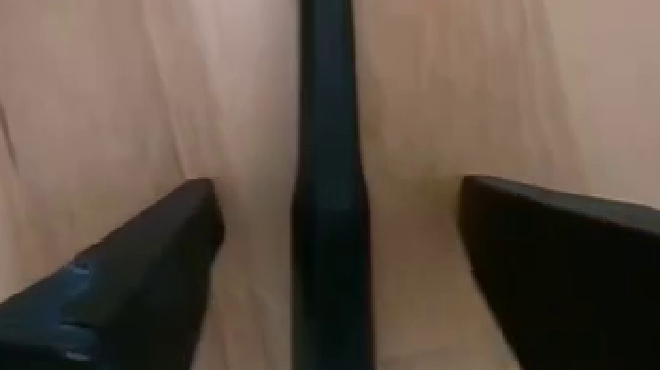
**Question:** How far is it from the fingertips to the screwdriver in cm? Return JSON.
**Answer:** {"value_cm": 1.6}

